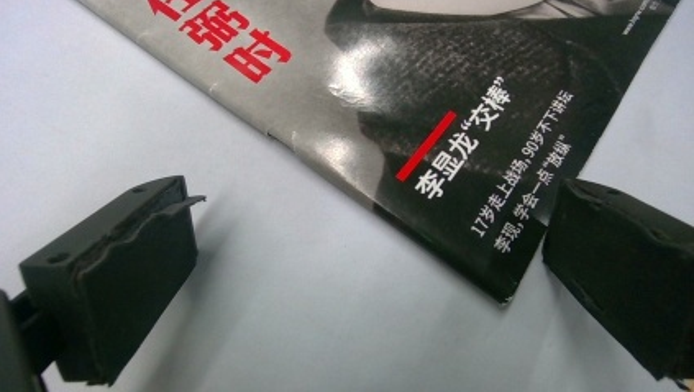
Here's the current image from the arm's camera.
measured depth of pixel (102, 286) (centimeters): 5.6
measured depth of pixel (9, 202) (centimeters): 10.0
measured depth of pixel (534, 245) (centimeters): 9.6
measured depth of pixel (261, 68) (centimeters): 11.7
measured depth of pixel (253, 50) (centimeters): 12.0
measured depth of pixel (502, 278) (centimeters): 9.4
